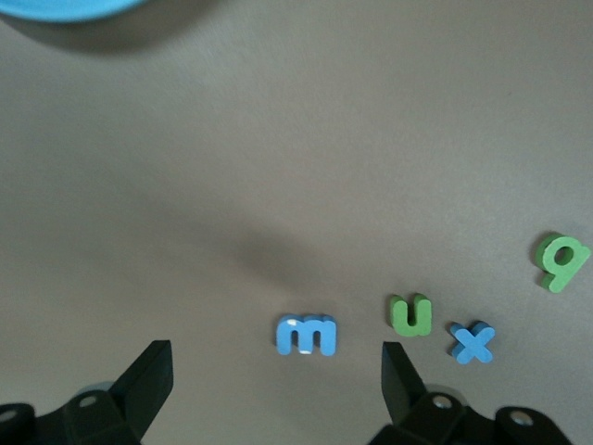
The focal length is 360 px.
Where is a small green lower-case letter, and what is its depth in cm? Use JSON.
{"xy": [417, 324], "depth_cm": 21.9}
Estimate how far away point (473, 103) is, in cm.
20.1
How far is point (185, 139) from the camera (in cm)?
20.9
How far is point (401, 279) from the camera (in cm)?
22.1
